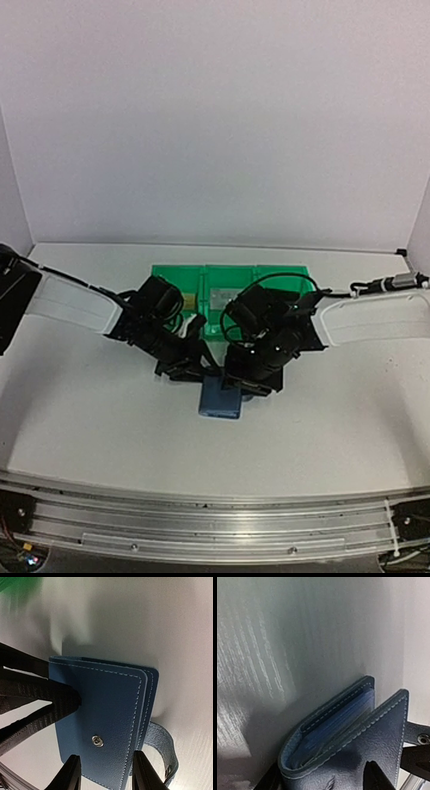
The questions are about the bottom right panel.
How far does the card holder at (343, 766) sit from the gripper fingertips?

roughly 0.4 inches

